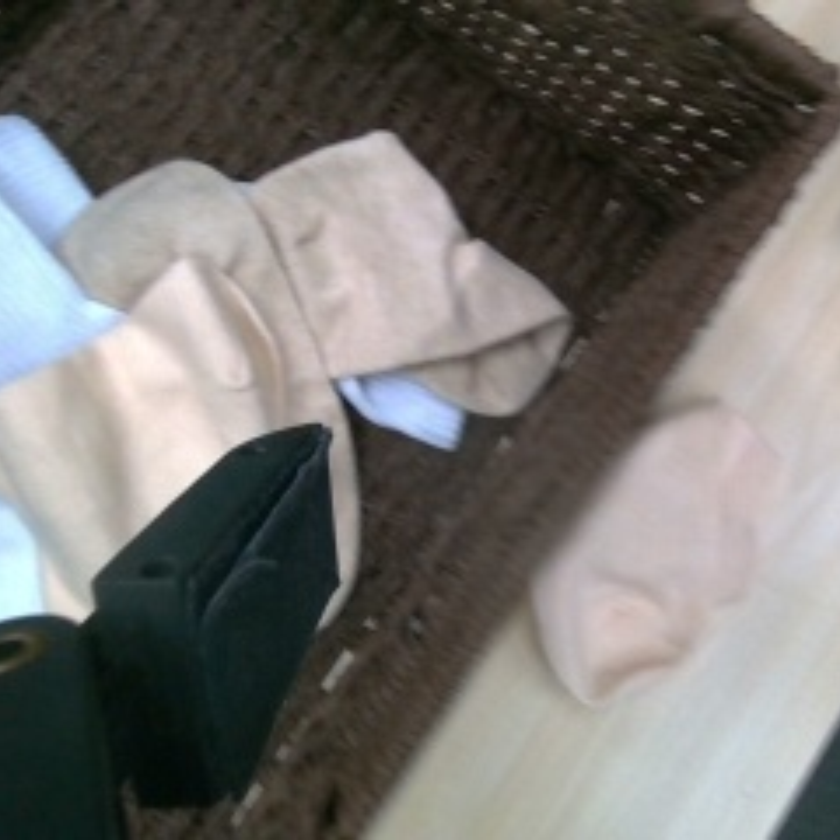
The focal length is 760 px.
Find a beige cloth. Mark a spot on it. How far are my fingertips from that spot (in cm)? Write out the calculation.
Where the fingertips would meet: pixel (600, 470), depth ≈ 11.4 cm
Beige cloth: pixel (302, 278), depth ≈ 26.6 cm
Ahead = object depth - fingertip depth = 26.6 - 11.4 = 15.2 cm
Right of the fingertips ≈ -9.1 cm
Down from the fingertips ≈ -5.7 cm
Distance = √(ahead² + right² + down²) = √(15.2² + (-9.1)² + (-5.7)²) = 18.6 cm
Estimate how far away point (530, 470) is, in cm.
22.9
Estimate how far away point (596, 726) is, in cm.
29.7
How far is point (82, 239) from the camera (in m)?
0.25
